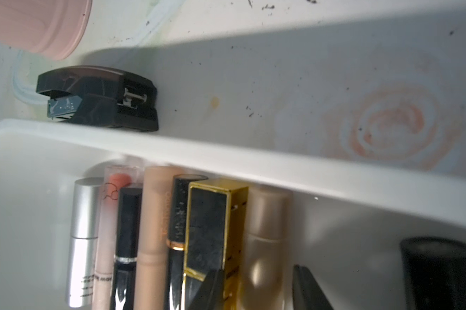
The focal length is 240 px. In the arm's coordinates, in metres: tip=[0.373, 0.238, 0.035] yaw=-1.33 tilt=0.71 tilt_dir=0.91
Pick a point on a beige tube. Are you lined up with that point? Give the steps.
Beige tube: pixel (268, 215)
Spot straight below the gripper: (252, 276)
Gap right in the image ≈ 0.007 m
Gap up in the image ≈ 0.024 m
Image right, in the arm's axes = (cos(yaw), sin(yaw)) = (cos(-1.33), sin(-1.33)) = (0.238, -0.971)
Image up, in the arm's axes = (-sin(yaw), cos(yaw)) = (0.971, 0.238)
Move = gap right · image right + gap up · image up = 0.007 · (0.238, -0.971) + 0.024 · (0.971, 0.238) = (0.025, -0.001) m
Target = tip + move = (0.373, 0.238) + (0.025, -0.001) = (0.398, 0.237) m
Length of the move = √(0.025² + (-0.001)²) = 0.025 m
Lined up (within 0.02 m)? 0.025 ≥ 0.02, so no
